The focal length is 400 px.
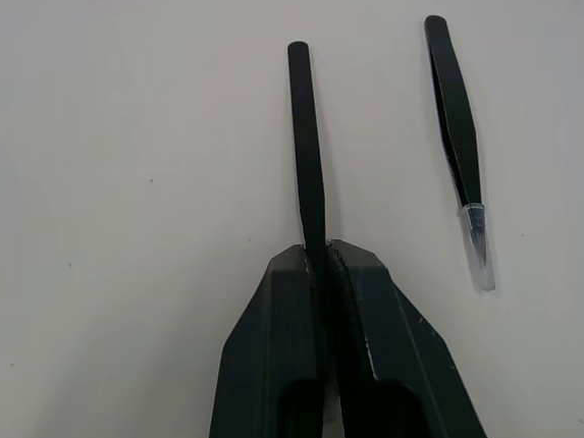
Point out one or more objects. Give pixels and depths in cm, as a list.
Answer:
- tweezers [305, 147]: 11.8 cm

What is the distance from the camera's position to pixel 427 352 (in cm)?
6.3

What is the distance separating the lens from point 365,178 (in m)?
0.114

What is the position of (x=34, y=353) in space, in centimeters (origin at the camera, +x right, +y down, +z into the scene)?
(-6.0, 3.1, 9.1)

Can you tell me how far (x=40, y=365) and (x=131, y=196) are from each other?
0.047 metres

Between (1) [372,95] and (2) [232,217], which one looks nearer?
(2) [232,217]

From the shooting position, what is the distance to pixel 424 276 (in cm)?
10.1

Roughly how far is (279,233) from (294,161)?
24 mm

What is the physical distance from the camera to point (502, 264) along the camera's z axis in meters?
0.104

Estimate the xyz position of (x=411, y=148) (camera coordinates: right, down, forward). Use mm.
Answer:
(36, -21, 121)

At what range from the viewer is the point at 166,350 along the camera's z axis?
0.091m

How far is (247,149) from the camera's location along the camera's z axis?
0.118 metres

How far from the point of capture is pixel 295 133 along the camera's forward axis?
0.120m

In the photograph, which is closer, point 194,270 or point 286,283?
point 286,283

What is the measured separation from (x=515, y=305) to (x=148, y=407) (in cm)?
8.9

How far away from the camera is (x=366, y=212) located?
0.357 feet

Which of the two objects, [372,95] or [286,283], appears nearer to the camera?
[286,283]
